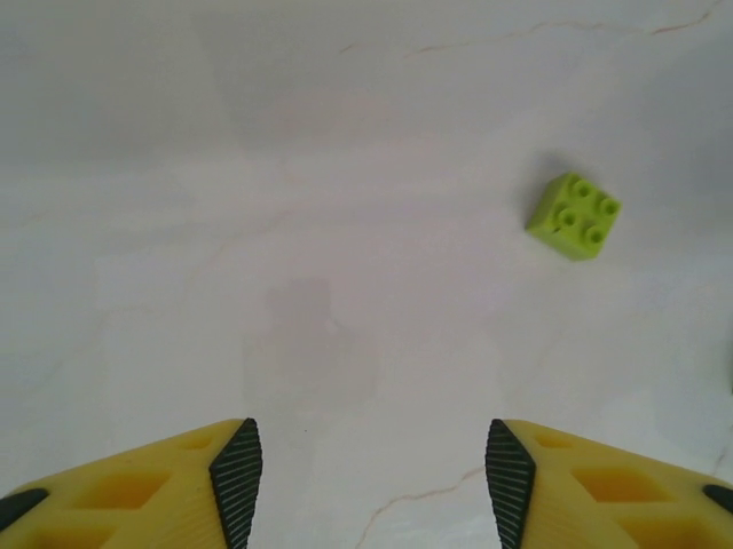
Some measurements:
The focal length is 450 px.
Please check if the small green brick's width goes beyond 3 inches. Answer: No.
